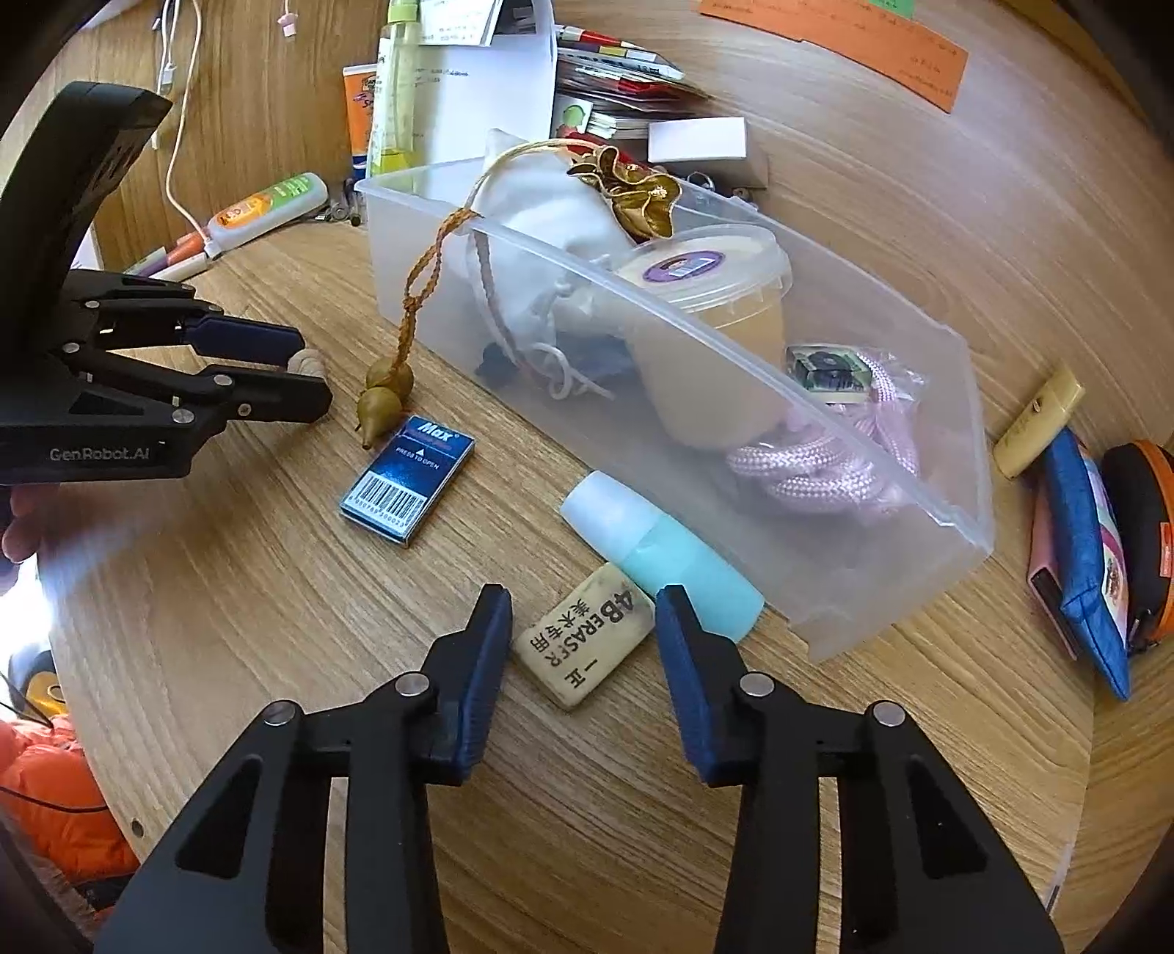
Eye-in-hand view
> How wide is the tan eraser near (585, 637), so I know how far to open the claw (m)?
about 0.024m
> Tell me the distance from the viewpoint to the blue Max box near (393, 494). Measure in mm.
about 137mm
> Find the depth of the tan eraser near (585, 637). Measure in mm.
about 123mm
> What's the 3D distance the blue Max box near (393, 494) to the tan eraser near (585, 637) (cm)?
about 7.5cm
